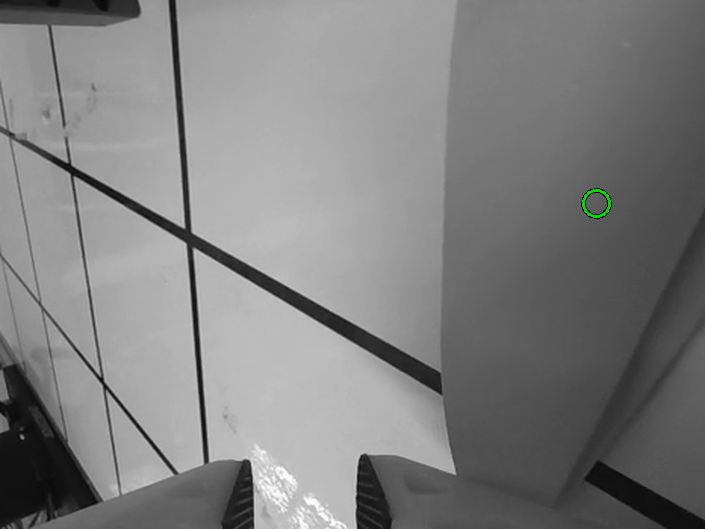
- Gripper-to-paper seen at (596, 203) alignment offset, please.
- 1.2 inches right, 2.0 inches up
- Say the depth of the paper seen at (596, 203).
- 2.6 inches
